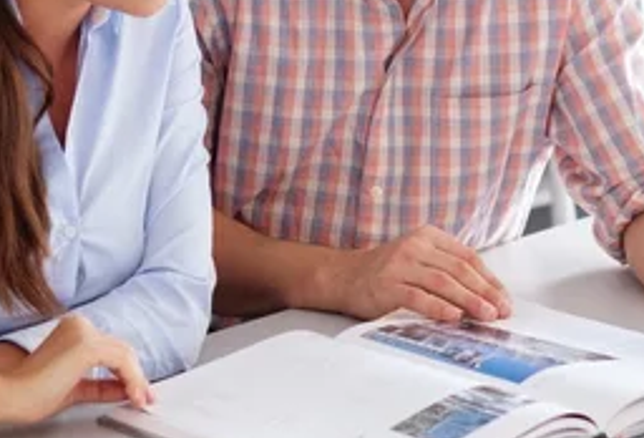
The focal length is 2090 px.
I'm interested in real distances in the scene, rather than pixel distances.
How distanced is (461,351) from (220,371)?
19 centimetres

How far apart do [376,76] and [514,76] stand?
136 millimetres

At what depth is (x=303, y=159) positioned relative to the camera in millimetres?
2086

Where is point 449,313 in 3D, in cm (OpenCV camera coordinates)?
(10, 8, 173)

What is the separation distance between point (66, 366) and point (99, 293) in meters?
0.25

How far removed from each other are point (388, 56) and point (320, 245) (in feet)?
0.65

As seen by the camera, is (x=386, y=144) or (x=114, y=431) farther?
(x=386, y=144)

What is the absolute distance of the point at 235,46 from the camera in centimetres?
207

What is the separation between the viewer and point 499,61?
2050 mm

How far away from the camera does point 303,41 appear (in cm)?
205

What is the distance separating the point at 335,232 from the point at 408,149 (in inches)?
4.4

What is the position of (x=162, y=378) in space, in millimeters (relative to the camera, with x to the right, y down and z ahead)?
(-125, 125, 1654)

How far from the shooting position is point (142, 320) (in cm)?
163

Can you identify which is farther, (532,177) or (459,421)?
(532,177)

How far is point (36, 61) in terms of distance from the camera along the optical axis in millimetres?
1640

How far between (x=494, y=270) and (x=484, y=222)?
22cm

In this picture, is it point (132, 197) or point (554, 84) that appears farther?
point (554, 84)

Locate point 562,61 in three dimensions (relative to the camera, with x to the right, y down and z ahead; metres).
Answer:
(0.24, -0.16, 2.06)

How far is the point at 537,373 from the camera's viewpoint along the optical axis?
1.57m

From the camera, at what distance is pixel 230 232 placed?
6.54 ft

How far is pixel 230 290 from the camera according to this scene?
1.99 metres
